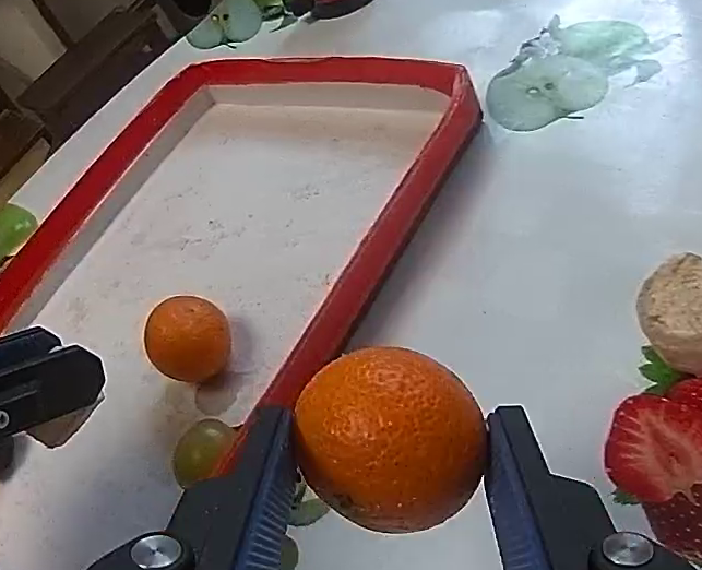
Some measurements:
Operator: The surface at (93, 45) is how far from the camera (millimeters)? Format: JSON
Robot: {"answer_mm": 1554}
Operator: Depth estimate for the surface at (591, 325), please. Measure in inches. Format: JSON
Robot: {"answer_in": 8.5}
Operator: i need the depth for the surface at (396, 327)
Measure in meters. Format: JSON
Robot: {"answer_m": 0.250}
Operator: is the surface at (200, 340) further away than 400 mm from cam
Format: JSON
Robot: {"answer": false}
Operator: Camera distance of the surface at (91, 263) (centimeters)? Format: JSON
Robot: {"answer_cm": 35.9}
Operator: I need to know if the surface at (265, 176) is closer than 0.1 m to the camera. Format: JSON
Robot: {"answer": false}
